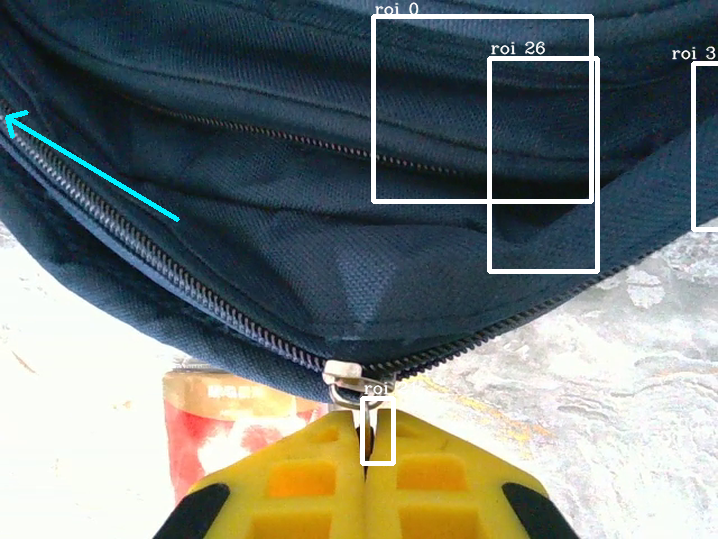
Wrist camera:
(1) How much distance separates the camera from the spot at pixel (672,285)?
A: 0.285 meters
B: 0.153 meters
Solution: B
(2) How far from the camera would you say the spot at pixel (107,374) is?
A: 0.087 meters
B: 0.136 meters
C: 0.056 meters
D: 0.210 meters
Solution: D
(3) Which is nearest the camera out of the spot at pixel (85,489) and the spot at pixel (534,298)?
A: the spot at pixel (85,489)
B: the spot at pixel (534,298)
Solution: B
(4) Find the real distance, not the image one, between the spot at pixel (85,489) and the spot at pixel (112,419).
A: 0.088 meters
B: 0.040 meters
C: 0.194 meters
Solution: B
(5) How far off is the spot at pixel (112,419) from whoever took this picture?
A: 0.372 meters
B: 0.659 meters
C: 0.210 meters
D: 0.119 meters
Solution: C
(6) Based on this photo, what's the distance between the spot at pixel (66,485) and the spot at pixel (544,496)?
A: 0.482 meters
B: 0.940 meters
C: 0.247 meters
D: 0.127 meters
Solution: C
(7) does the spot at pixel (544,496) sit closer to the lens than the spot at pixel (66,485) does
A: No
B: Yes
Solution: B
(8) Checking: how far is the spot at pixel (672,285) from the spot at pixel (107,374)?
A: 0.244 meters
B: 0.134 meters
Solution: A
